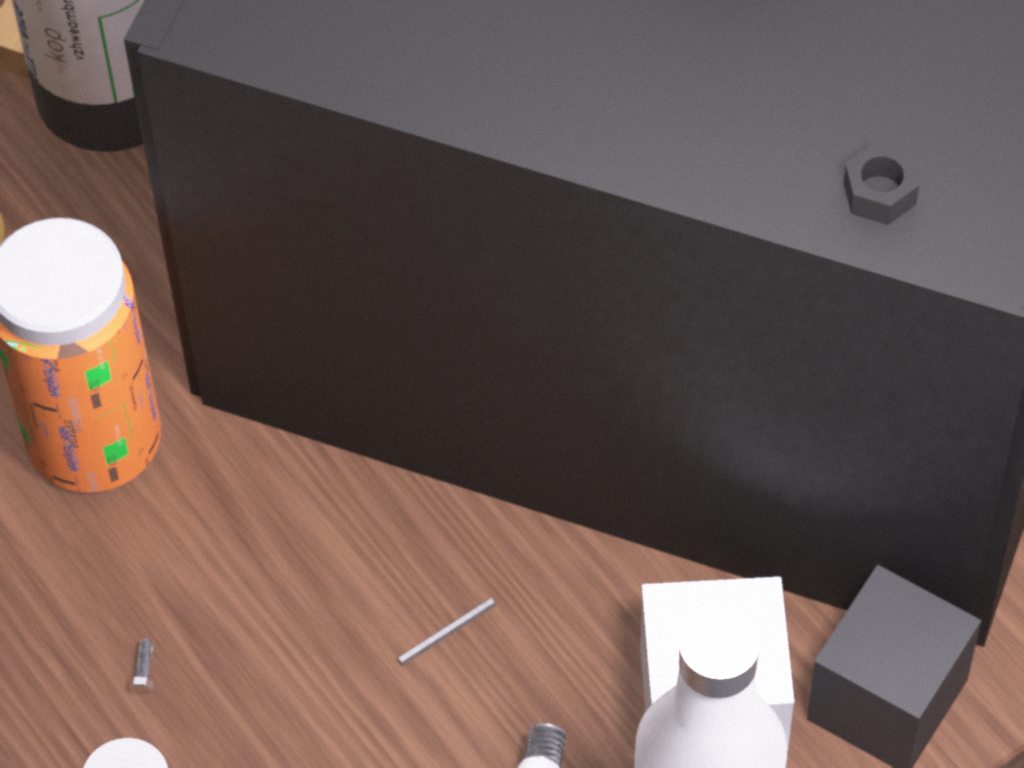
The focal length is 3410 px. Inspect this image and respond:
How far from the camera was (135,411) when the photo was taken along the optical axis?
1.533m

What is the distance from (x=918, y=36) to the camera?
1358 millimetres

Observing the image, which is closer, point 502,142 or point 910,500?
point 502,142

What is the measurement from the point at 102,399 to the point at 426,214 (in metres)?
0.203

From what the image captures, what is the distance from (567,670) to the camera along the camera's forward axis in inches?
60.00

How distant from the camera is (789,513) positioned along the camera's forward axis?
1481 millimetres

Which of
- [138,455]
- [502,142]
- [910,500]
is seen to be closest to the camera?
[502,142]

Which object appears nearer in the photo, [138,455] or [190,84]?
[190,84]

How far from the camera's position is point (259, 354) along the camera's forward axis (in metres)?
1.536

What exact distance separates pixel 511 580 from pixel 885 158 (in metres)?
0.327

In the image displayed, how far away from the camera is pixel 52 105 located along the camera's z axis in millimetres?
1654

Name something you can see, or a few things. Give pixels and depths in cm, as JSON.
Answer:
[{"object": "nut", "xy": [886, 167], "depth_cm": 131.8}, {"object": "jar", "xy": [76, 356], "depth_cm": 146.8}]

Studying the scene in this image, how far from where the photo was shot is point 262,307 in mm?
1499

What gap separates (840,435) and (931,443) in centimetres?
4.1

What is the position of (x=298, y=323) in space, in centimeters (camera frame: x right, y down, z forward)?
(-9.4, -2.7, 149.9)

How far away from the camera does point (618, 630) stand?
1534mm

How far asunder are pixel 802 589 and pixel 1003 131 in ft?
0.933

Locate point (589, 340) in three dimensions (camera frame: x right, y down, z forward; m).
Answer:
(0.032, -0.018, 1.421)
